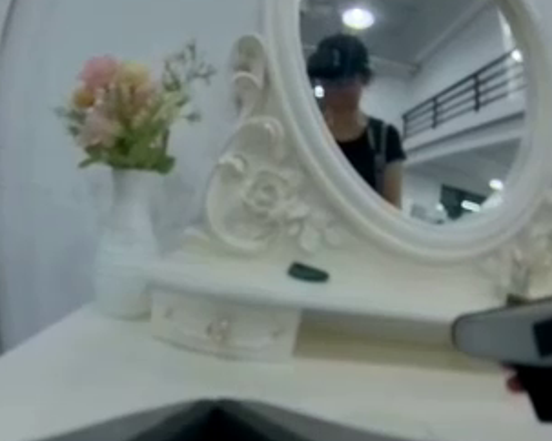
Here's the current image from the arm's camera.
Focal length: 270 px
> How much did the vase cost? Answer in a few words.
Can't tell from the photo.
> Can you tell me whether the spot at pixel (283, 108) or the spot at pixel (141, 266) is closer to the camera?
The spot at pixel (141, 266)
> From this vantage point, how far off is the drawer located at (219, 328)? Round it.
0.27 m
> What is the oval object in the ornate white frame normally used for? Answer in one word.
Reflecting
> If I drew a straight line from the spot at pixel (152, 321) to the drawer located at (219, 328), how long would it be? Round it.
0.09 m
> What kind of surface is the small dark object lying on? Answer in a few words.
A white shelf
